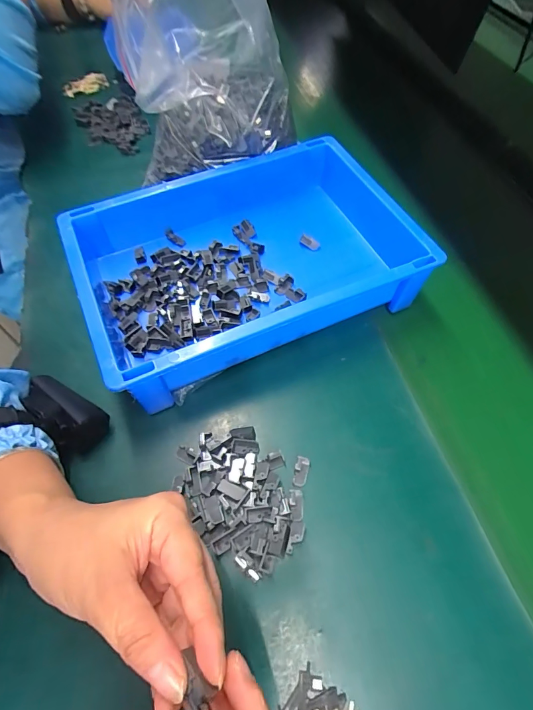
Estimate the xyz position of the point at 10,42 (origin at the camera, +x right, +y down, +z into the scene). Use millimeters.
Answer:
(-297, -363, 436)

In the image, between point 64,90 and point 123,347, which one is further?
point 64,90

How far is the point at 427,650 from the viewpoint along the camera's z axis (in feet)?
0.791

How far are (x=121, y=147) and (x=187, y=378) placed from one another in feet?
1.347

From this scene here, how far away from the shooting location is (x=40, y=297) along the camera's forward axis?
1.305ft

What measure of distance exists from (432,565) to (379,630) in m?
0.056

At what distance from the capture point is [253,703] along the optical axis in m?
0.159

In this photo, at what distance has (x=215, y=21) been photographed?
0.423 meters

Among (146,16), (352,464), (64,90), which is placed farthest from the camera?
(64,90)

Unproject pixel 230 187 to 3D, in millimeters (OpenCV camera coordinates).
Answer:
(-39, -182, 409)

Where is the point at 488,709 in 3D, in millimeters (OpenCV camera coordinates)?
(132, 211, 223)

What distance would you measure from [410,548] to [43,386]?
0.315 meters

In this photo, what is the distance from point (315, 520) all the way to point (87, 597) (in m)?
0.172

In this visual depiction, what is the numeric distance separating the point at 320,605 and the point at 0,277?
72.7 centimetres

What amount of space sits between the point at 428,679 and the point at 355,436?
159 mm

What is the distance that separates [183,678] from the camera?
158 millimetres

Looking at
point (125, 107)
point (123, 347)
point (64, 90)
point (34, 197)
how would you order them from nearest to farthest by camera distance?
point (123, 347)
point (34, 197)
point (125, 107)
point (64, 90)

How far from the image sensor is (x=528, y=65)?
2.034 feet

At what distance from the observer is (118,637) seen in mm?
159

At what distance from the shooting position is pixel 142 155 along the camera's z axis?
1.759ft

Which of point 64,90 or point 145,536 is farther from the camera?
point 64,90

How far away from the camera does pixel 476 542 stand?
10.73 inches

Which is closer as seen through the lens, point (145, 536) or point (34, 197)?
point (145, 536)
